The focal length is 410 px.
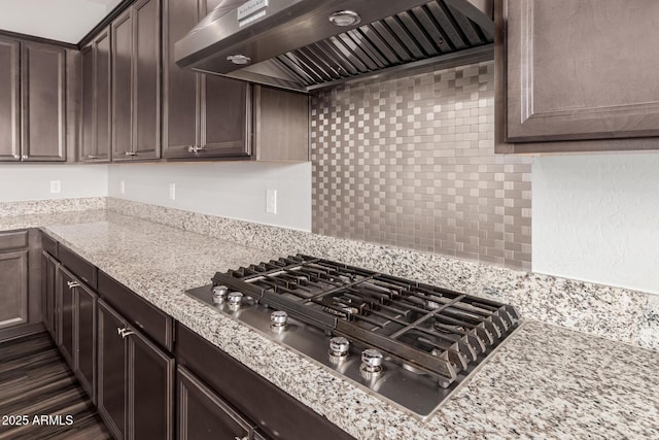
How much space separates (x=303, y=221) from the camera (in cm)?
180

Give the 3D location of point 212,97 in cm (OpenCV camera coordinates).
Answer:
(-49, -51, 173)

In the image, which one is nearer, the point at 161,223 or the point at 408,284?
the point at 408,284

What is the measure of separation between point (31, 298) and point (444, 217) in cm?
317

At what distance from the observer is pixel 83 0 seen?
127 inches

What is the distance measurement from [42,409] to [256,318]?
72.9 inches

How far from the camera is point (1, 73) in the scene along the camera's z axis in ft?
9.87

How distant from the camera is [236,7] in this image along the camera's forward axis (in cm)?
112

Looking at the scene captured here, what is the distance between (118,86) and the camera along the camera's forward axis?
2629 millimetres

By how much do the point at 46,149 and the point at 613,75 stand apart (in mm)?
3738

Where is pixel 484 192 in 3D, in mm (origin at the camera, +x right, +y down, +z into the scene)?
(450, -81, 1194)

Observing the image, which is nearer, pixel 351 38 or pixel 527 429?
pixel 527 429

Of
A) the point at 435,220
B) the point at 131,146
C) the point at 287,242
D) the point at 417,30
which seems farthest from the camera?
the point at 131,146

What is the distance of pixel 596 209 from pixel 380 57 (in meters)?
0.74

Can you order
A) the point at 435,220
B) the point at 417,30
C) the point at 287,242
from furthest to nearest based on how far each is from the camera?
the point at 287,242
the point at 435,220
the point at 417,30

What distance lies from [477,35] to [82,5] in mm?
3420

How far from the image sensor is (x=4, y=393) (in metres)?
2.32

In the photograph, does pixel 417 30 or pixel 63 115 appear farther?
pixel 63 115

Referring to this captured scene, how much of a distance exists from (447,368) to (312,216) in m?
1.08

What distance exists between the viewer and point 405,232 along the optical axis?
1.39 m

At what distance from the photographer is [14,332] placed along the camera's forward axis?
3004mm

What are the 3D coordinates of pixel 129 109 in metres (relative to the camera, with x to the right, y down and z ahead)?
(-1.21, -0.67, 2.48)

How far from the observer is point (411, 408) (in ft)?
2.27
